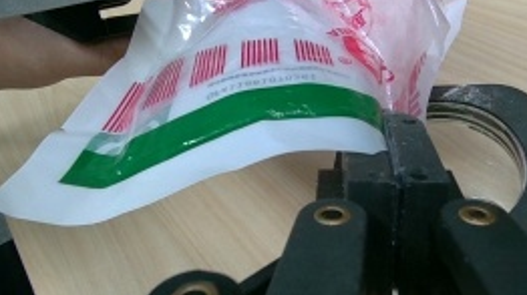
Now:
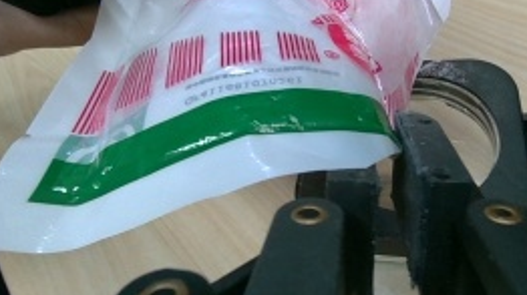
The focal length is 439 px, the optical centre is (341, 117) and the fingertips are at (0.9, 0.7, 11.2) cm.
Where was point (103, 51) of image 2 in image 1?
[135, 65]
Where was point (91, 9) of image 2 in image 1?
[126, 36]
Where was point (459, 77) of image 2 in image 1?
[485, 102]
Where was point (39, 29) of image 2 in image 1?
[78, 57]
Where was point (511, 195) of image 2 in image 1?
out of view
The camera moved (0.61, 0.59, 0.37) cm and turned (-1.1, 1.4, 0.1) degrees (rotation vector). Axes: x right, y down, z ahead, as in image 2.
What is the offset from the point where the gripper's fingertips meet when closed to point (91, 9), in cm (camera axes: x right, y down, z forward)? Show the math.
Same point in image 1: (126, 36)
Lens distortion: small
Corrected for the turn = (126, 36) rotated by (1.1, -1.4, -0.1) degrees = (112, 27)
Shift in x = 112 - 91 = 21 px
Pixels from centre = 112 - 341 = -229 px
Depth = (focal length · move right - pixels from centre · move ahead) / shift = (439 · 0.61 - (-229) · 0.37) / 21 = (267.79 - (-84.73)) / 21 = 352.52 / 21 = 16.8 cm
Right of the camera = (x - centre x) · depth / focal length = (91 - 341) · 16.8 / 439 = -9.6 cm
Down from the camera = (y - centre y) · depth / focal length = (9 - 117) · 16.8 / 439 = -4.1 cm
Offset = (right, down, depth) - fingertips = (-9.6, -4.1, 16.8) - (0.9, 0.7, 11.2) = (-10.5, -4.8, 5.6) cm
Would the fingertips close on that exact spot? no
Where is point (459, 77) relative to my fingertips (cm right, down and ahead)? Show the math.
Same point in image 1: (485, 102)
Lens distortion: small
Corrected for the turn = (485, 102) rotated by (1.1, -1.4, -0.1) degrees = (473, 93)
Shift in y = 93 - 77 = 16 px
Pixels from centre = 93 - 117 = -24 px
Depth = (focal length · move down - pixels from centre · move ahead) / shift = (439 · 0.59 - (-24) · 0.37) / 16 = (259.01 - (-8.88)) / 16 = 267.89 / 16 = 16.7 cm
Right of the camera = (x - centre x) · depth / focal length = (459 - 341) · 16.7 / 439 = 4.5 cm
Down from the camera = (y - centre y) · depth / focal length = (77 - 117) · 16.7 / 439 = -1.5 cm
Offset = (right, down, depth) - fingertips = (4.5, -1.5, 16.7) - (0.9, 0.7, 11.2) = (3.6, -2.2, 5.5) cm
Would the fingertips close on that exact spot? no
